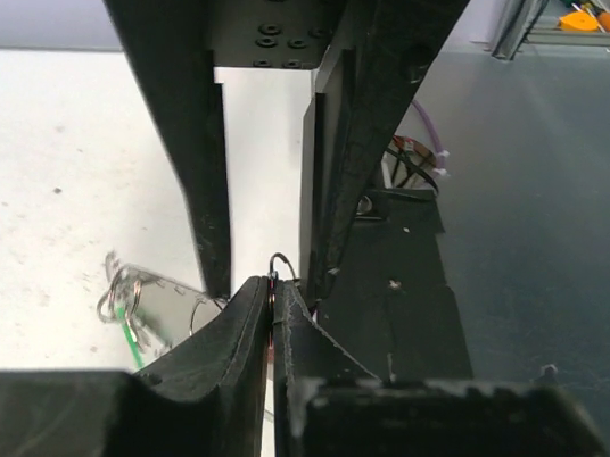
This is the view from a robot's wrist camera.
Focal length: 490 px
> The point at column 82, row 124 and the point at column 369, row 102: which one is nearer to the camera?
point at column 369, row 102
> From the viewpoint of this shot, is the point at column 255, row 322 under 300 millimeters away? Yes or no?
Yes
> Tell me: the point at column 487, row 338 or the point at column 520, row 140, which is nearer the camera?
point at column 487, row 338
> Depth reading at the point at column 500, row 69? Answer in millimetres. Just the number.
754
> How far apart, point to point, are the point at column 487, row 338 and the point at column 255, row 322? Answer in millimetres. Just the number.
393
> Roughly how far is the point at column 89, row 287 from the point at column 520, row 140 in the actual scene? Answer in millimetres. Just the number.
544
